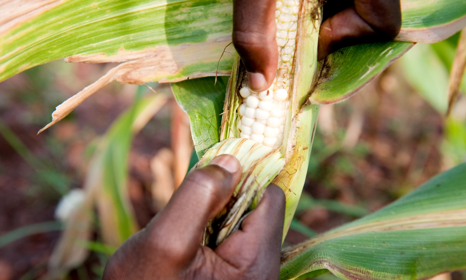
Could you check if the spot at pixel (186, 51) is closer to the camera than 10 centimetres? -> no
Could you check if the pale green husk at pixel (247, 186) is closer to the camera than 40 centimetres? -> yes
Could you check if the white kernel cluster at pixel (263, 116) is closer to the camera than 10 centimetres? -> no
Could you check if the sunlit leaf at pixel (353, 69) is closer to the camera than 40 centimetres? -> yes
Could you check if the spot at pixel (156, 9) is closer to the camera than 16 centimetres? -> no
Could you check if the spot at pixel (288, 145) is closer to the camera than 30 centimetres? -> yes
